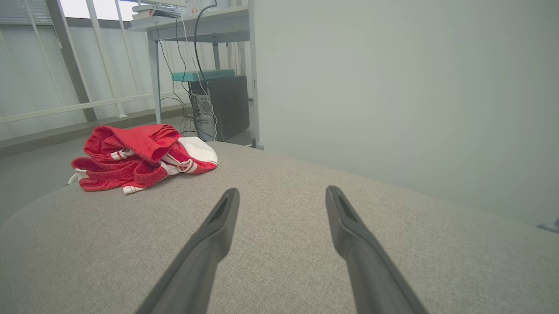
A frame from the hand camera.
distance from the surface at (395, 17) to the surface at (379, 128) is roughly 29.1 centimetres
The camera sees the surface at (395, 17) at a depth of 53.5 centimetres.
distance from the surface at (283, 12) to the surface at (474, 113) is roughly 63.3 centimetres
